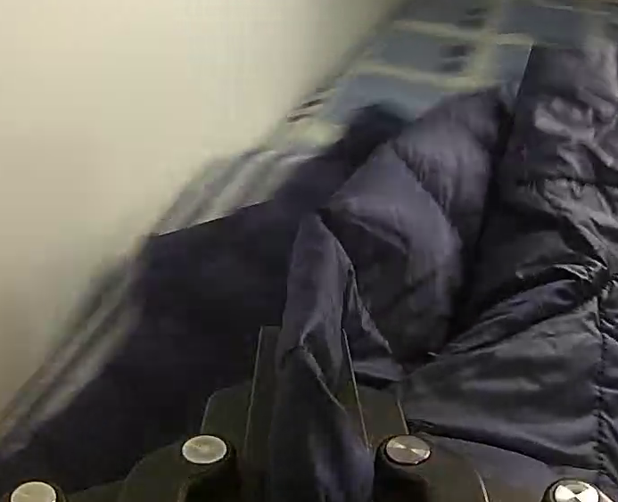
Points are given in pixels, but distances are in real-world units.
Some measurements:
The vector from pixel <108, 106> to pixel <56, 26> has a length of 80mm.
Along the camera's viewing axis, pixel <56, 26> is 315mm out.
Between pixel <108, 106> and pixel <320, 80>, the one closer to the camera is pixel <108, 106>.
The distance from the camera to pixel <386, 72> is 583mm.
